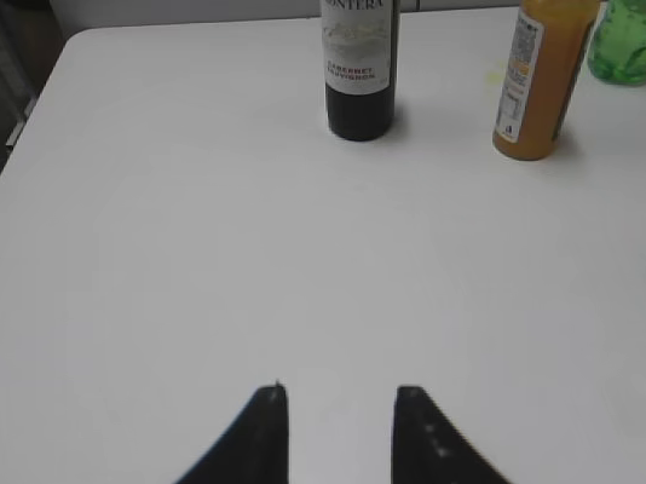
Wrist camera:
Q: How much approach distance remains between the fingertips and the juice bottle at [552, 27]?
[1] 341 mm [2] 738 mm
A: [1] 341 mm
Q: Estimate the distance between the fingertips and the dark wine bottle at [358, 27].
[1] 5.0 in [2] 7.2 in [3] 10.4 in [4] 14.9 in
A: [4] 14.9 in
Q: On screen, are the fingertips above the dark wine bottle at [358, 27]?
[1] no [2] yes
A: [1] no
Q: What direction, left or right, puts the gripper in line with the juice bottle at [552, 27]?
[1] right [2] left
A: [1] right
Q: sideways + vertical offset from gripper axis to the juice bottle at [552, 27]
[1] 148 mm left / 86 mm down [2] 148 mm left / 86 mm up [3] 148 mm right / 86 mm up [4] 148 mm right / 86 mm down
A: [3] 148 mm right / 86 mm up
